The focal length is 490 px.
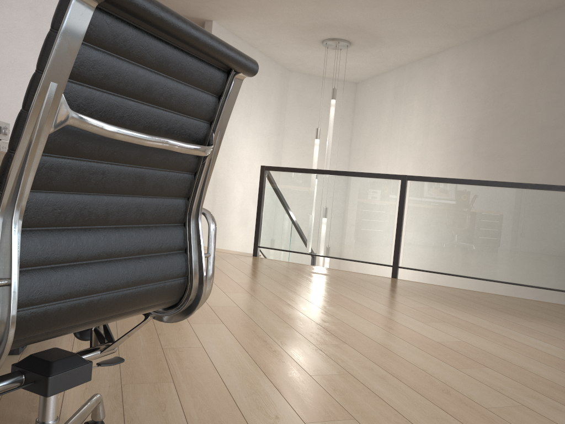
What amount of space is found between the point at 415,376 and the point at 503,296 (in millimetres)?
2609

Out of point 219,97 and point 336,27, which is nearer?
point 219,97

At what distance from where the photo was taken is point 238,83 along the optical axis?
1041mm

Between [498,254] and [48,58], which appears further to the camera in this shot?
[498,254]

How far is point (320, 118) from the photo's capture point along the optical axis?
26.7 ft

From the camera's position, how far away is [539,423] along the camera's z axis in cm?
170

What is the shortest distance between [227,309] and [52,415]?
195 cm

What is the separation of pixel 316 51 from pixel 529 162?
323 cm

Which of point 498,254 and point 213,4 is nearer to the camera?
point 498,254

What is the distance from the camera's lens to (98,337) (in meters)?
1.15

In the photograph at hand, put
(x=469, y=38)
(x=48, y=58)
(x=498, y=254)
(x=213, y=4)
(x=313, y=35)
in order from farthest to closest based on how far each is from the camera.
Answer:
(x=313, y=35) > (x=469, y=38) > (x=213, y=4) > (x=498, y=254) > (x=48, y=58)

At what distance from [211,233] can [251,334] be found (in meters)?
1.43

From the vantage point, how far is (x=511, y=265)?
432 centimetres

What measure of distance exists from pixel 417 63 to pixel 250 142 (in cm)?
255

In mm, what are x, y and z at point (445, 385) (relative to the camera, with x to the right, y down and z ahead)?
(661, 704, 1985)

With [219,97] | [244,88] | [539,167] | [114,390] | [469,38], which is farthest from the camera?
[244,88]

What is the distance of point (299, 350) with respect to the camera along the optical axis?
227 cm

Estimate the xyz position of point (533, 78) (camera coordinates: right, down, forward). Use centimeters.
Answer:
(248, -132, 484)

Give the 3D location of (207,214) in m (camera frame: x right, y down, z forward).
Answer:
(-0.17, 0.01, 1.14)

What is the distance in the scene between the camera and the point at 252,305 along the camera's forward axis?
307 cm

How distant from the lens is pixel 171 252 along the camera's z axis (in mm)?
1050

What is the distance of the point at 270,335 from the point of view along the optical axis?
246 centimetres

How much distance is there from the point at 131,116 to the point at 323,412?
122 centimetres
